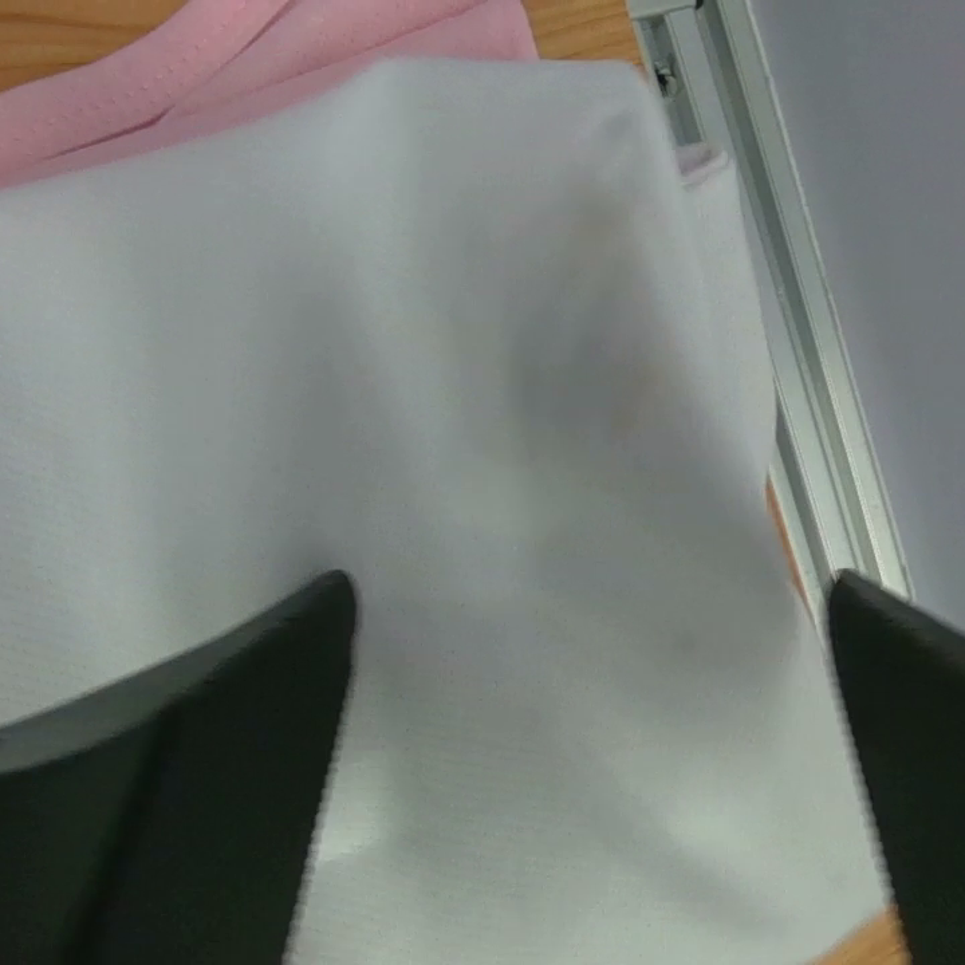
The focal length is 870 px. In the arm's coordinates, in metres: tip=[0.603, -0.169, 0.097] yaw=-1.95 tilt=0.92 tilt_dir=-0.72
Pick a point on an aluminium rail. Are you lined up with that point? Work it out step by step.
Aluminium rail: at (791, 302)
Spot straight below the gripper: (536, 558)
Offset right in the image ≈ 0.108 m
Offset up in the image ≈ 0.069 m
Image right, in the arm's axes = (cos(yaw), sin(yaw)) = (cos(-1.95), sin(-1.95)) = (-0.370, -0.929)
Image up, in the arm's axes = (-sin(yaw), cos(yaw)) = (0.929, -0.370)
Move = offset right × image right + offset up × image up = 0.108 × (-0.370, -0.929) + 0.069 × (0.929, -0.370) = (0.024, -0.126) m
Target = tip + move = (0.603, -0.169) + (0.024, -0.126) = (0.627, -0.295) m
Length of the move = √(0.024² + (-0.126)²) = 0.128 m
Lined up (within 0.02 m)? 0.128 ≥ 0.02, so no
